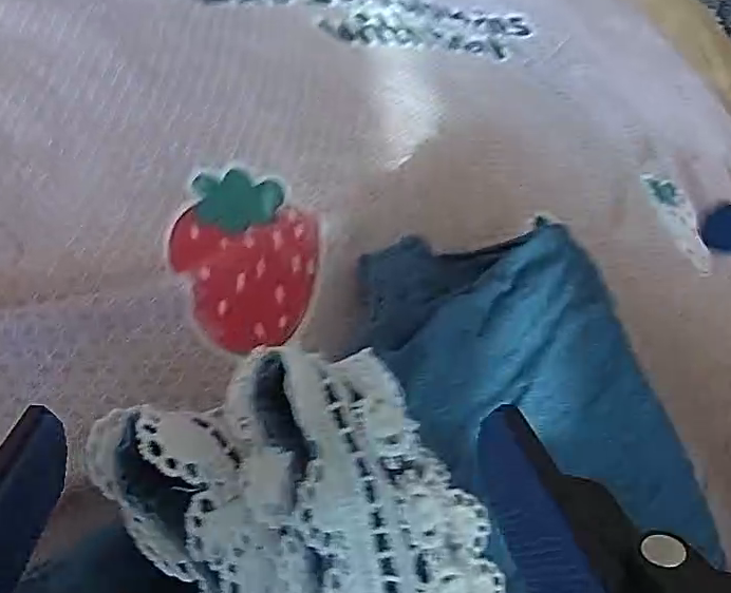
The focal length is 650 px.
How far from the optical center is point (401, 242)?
22.8cm

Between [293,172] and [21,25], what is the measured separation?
11.8 centimetres

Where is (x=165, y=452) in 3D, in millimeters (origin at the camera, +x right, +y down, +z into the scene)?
(-38, 31, 119)

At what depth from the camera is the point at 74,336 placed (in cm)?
16.4

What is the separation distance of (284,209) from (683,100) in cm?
44.7

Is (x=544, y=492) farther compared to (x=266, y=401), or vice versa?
(x=266, y=401)

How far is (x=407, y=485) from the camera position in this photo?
12.8 cm

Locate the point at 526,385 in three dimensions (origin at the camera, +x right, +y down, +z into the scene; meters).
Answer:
(0.049, 0.027, 0.193)

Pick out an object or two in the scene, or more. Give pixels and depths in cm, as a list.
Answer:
- pants [533, 321]: 20.1 cm

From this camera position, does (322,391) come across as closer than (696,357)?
Yes

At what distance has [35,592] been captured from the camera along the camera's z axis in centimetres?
11.2

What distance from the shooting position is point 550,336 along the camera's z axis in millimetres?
204

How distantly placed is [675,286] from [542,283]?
0.584ft

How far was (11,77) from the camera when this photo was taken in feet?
0.624

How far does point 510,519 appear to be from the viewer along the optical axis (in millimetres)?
102

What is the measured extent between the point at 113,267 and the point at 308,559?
10.8 cm

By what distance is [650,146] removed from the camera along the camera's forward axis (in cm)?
42.5
